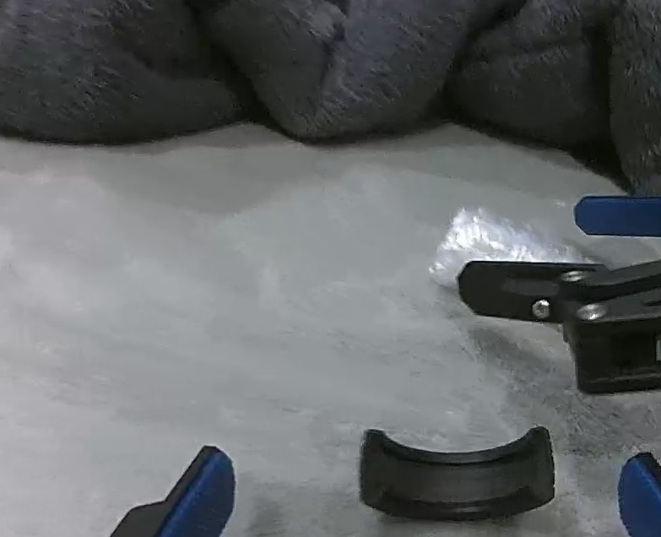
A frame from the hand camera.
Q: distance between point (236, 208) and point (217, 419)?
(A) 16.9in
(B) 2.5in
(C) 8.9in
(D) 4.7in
(D) 4.7in

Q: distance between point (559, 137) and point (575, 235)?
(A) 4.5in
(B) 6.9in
(A) 4.5in

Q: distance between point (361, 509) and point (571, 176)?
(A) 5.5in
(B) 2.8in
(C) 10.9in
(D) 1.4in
(C) 10.9in

